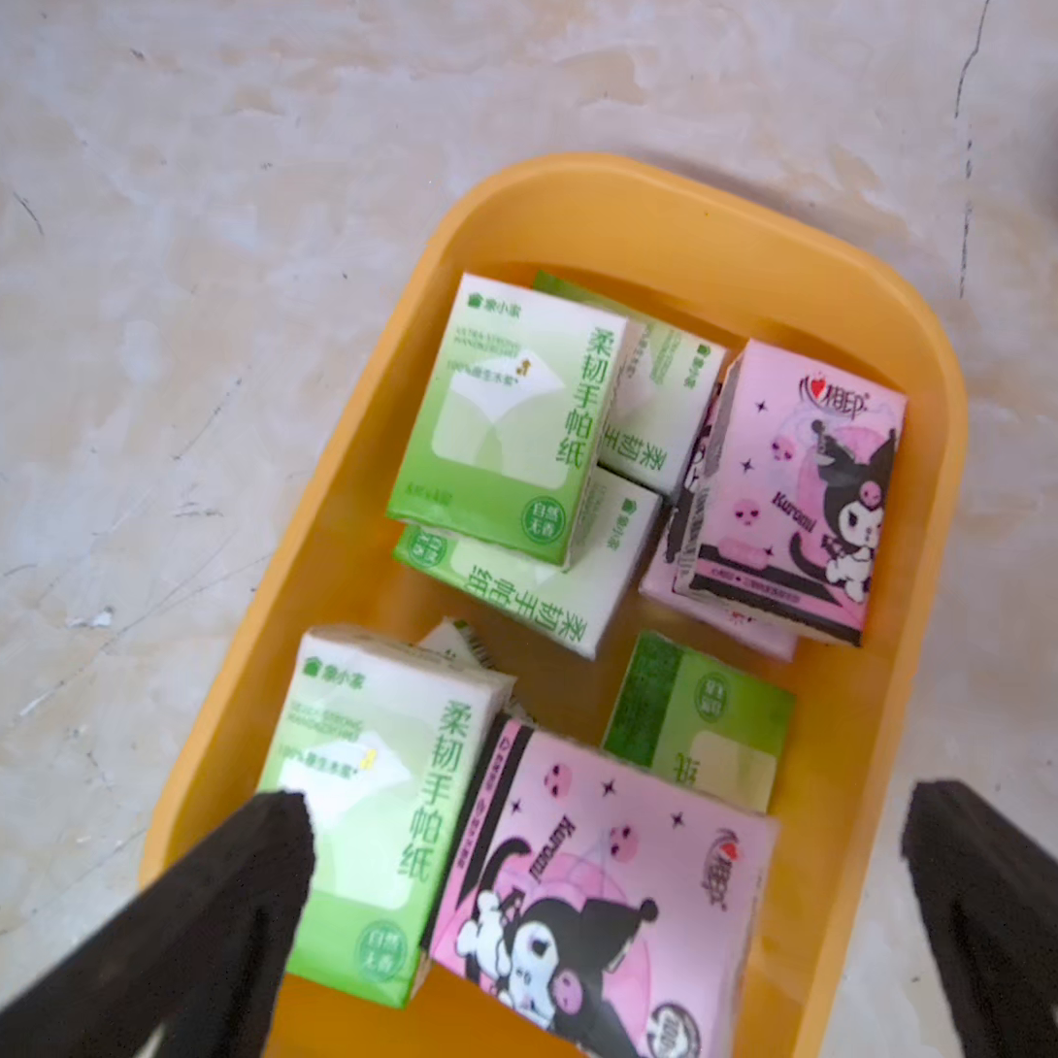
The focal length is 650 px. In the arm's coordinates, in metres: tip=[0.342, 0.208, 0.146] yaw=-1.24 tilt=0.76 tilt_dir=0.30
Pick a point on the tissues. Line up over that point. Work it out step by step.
Tissues: pixel (501, 417)
Where the gripper would land: (591, 779)
Offset right in the picture ~ -0.028 m
Offset up in the picture ~ 0.090 m
Picture right, in the arm's axes = (cos(yaw), sin(yaw)) = (cos(-1.24), sin(-1.24)) = (0.325, -0.946)
Picture up, in the arm's axes = (-sin(yaw), cos(yaw)) = (0.946, 0.325)
Move = offset right * picture right + offset up * picture up = -0.028 * (0.325, -0.946) + 0.090 * (0.946, 0.325) = (0.076, 0.056) m
Target = tip + move = (0.342, 0.208) + (0.076, 0.056) = (0.418, 0.264) m
Length of the move = sqrt(0.076**2 + 0.056**2) = 0.094 m
Lined up already (within 0.02 m)? 0.094 >= 0.02, so no
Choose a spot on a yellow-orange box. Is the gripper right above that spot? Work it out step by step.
Yellow-orange box: pixel (916, 550)
Where the gripper would land: (591, 779)
Offset right in the picture ~ 0.091 m
Offset up in the picture ~ 0.055 m
Picture right, in the arm's axes = (cos(yaw), sin(yaw)) = (cos(-1.24), sin(-1.24)) = (0.325, -0.946)
Picture up, in the arm's axes = (-sin(yaw), cos(yaw)) = (0.946, 0.325)
Move = offset right * picture right + offset up * picture up = 0.091 * (0.325, -0.946) + 0.055 * (0.946, 0.325) = (0.082, -0.068) m
Target = tip + move = (0.342, 0.208) + (0.082, -0.068) = (0.424, 0.140) m
Length of the move = sqrt(0.082**2 + (-0.068)**2) = 0.107 m
Lined up (within 0.02 m)? 0.107 >= 0.02, so no
